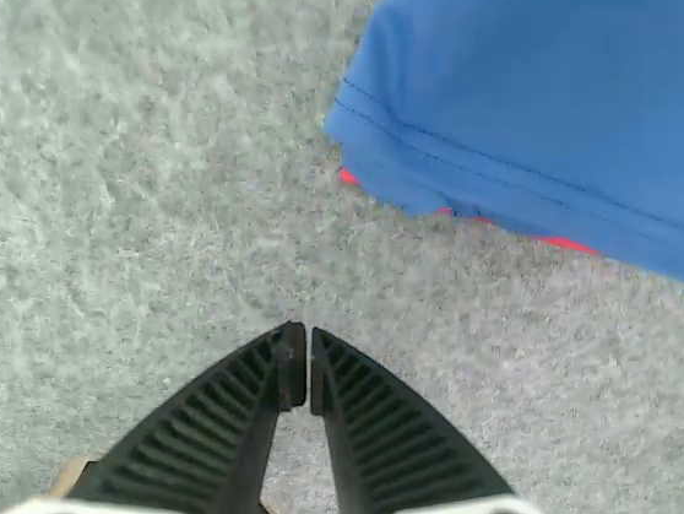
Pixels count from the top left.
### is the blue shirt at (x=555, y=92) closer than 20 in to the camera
Yes

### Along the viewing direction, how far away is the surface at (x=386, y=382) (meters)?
0.112

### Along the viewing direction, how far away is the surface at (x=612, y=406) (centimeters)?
27.0

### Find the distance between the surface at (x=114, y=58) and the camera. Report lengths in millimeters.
208

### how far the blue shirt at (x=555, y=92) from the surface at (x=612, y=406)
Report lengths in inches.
6.5

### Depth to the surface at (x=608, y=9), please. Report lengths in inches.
6.9

